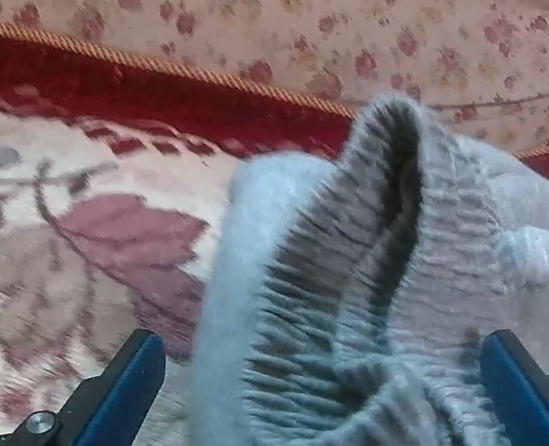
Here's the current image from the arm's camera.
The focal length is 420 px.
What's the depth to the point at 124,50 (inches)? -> 15.0 inches.
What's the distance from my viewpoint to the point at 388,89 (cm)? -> 44.4 centimeters.
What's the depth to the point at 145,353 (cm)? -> 10.4 centimeters.
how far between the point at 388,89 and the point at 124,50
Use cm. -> 29.2 centimeters.
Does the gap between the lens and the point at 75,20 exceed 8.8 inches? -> Yes.
